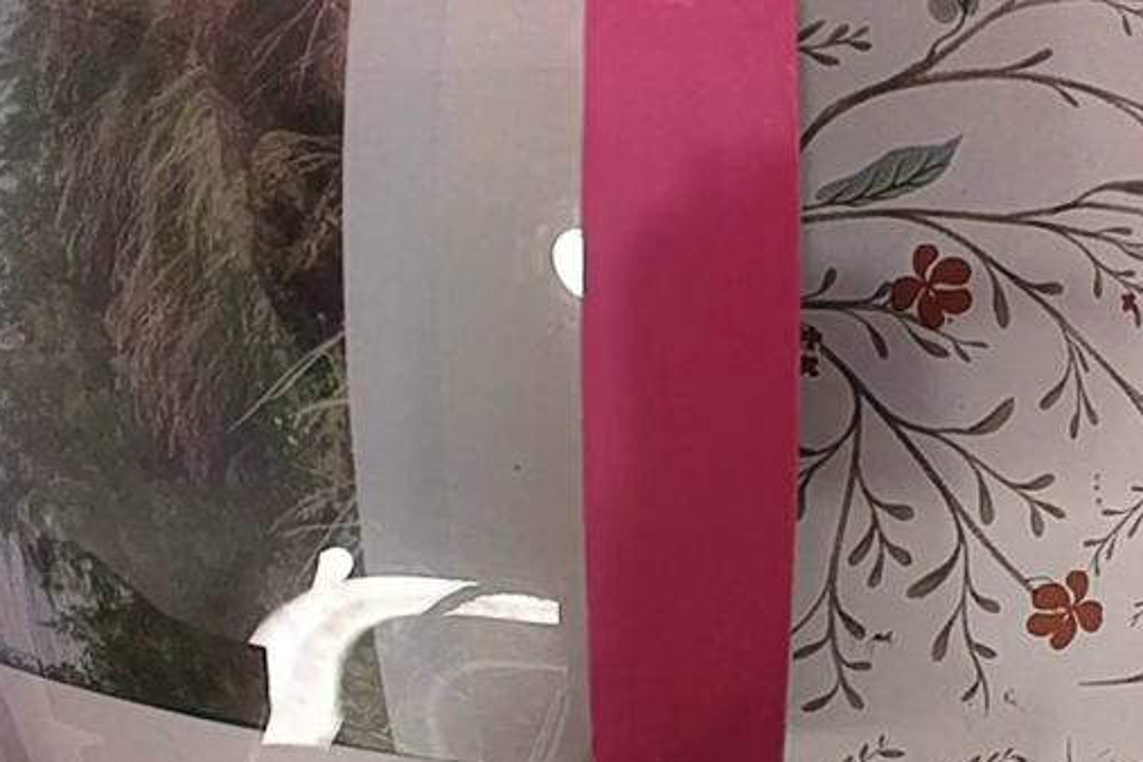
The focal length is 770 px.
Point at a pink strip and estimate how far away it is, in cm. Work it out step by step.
Pixel: (690, 66)
Opposite edges: (585, 450), (794, 450)
Apparent size = 794 - 585 = 209 px
Actual size ≈ 2.1 cm
Distance from the camera = focal length * actual size / apparent size = 770 * 2.1 / 209 = 7.7 cm
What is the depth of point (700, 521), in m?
0.078
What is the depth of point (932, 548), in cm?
14.7
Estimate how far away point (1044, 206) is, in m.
0.132
